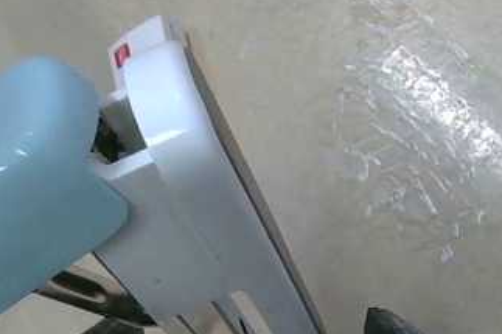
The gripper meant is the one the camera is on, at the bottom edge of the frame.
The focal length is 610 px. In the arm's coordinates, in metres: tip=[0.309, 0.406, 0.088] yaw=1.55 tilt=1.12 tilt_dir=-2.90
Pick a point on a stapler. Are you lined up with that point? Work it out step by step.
Stapler: pixel (45, 173)
Where the gripper would land if lowered vertically: (250, 322)
Error right in the image: about 0.009 m, after correcting for the viewing angle (in raw pixels, the point is left of the landing spot)
Error up in the image: about 0.016 m
Image right, in the arm's axes = (cos(yaw), sin(yaw)) = (cos(1.55), sin(1.55)) = (0.021, 1.000)
Image up, in the arm's axes = (-sin(yaw), cos(yaw)) = (-1.000, 0.021)
Move = error right * image right + error up * image up = 0.009 * (0.021, 1.000) + 0.016 * (-1.000, 0.021) = (-0.016, 0.009) m
Target = tip + move = (0.309, 0.406) + (-0.016, 0.009) = (0.293, 0.415) m
Distance to move = sqrt((-0.016)^2 + 0.009^2) = 0.018 m
Lined up (within 0.02 m)? 0.018 < 0.02, so yes
